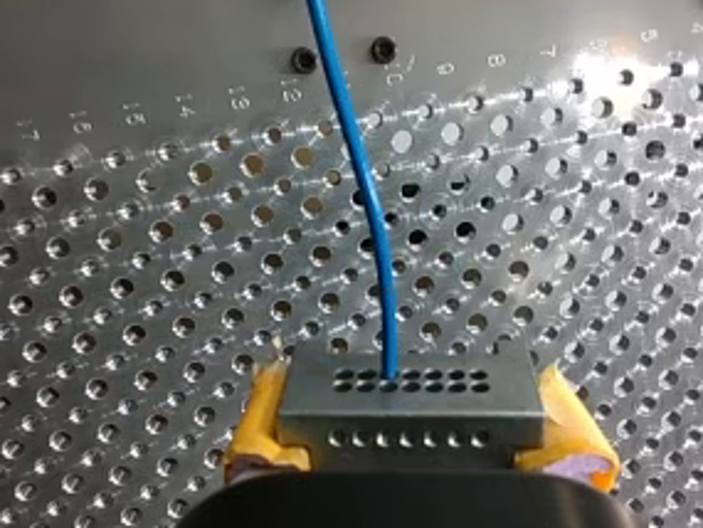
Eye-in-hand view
lens-to-surface at column 696, row 45 distance: 28.7 cm
the surface at column 141, row 183 depth from viewpoint: 29.7 cm
3D distance between the surface at column 647, row 23 and the surface at column 267, row 104: 15.0 cm
the surface at column 218, row 265 distance from lens: 30.8 cm
the surface at column 538, row 75 / the surface at column 141, row 183 distance: 16.1 cm
distance from the surface at column 270, row 60 to the surface at column 696, row 45: 16.6 cm
the surface at column 267, row 104 z distance from camera: 29.0 cm
